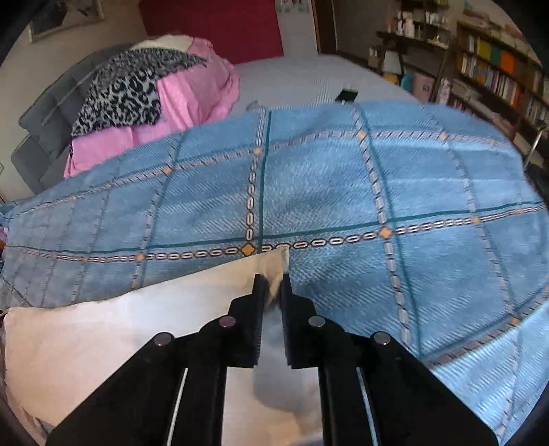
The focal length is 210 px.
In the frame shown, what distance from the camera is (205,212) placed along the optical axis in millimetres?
214

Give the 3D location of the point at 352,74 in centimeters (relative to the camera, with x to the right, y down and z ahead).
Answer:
(55.0, -103.4, 106.5)

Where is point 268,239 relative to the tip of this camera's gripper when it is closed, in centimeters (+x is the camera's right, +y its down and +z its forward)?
(-0.3, -2.6, 5.9)

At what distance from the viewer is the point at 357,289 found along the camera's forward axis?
14.8 cm

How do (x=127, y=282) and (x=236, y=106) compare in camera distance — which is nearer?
(x=127, y=282)

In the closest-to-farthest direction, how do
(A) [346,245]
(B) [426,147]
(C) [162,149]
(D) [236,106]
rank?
1. (A) [346,245]
2. (B) [426,147]
3. (C) [162,149]
4. (D) [236,106]

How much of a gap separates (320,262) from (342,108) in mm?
220

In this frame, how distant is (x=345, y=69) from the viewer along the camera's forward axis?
117.4cm

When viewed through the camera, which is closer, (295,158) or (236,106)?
(295,158)

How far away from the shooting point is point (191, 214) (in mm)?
216

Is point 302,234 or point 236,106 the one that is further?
point 236,106

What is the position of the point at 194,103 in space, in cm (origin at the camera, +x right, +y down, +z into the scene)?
(-27.7, -45.1, 63.4)

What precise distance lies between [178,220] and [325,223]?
15.3 cm

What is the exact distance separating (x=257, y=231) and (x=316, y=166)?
9.2 centimetres

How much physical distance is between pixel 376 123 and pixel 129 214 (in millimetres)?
346

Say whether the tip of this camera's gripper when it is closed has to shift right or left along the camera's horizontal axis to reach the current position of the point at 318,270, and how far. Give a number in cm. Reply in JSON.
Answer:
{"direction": "right", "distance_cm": 3.7}

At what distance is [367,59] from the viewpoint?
2260mm

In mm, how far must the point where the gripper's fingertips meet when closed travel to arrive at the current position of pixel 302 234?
69

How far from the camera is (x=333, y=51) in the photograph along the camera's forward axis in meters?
2.600

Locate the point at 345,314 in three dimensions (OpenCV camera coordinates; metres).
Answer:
(0.055, 0.063, 0.140)

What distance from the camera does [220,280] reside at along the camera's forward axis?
16.3 cm

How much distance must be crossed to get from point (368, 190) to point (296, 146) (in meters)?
0.096

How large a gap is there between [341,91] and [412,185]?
0.894m

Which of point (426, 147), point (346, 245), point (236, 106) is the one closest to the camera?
point (346, 245)

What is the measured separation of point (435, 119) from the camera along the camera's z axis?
213mm

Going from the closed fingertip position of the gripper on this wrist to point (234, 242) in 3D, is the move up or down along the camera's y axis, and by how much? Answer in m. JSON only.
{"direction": "up", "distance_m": 0.023}

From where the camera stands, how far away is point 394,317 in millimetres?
127
